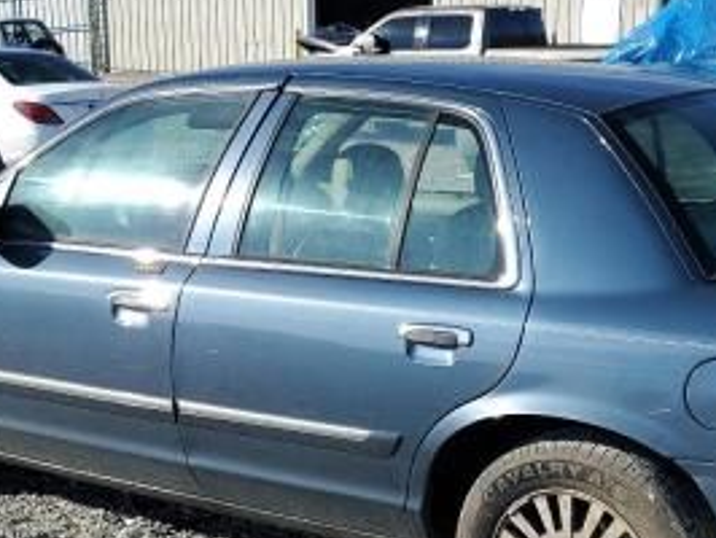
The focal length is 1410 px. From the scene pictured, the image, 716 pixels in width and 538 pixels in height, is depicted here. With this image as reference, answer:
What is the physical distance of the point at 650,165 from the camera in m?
3.60

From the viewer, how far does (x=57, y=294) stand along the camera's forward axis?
443 cm

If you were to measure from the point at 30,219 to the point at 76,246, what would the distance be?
256 millimetres

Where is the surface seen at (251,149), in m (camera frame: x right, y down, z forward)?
(-0.30, -0.34, 4.19)

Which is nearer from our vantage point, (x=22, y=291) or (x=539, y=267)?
(x=539, y=267)

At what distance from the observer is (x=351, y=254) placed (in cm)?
392

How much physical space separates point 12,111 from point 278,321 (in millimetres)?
10948

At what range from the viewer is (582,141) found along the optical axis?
362 cm

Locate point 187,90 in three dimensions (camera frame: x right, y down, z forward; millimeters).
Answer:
(-517, -542, 4473)

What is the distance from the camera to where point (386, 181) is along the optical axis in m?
3.93

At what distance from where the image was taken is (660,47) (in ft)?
40.5

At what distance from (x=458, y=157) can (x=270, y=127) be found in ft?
2.15

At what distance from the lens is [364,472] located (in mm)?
3823

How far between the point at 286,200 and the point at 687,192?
1153 millimetres

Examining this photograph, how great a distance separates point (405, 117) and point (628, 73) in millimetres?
773

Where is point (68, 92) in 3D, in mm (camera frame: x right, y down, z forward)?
(-2825, -1711, 14496)

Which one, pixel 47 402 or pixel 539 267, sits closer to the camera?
pixel 539 267

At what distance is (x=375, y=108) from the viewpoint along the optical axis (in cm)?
403

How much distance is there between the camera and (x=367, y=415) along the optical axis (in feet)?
12.3

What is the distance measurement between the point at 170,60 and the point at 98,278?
2843cm

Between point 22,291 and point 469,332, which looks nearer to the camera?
point 469,332
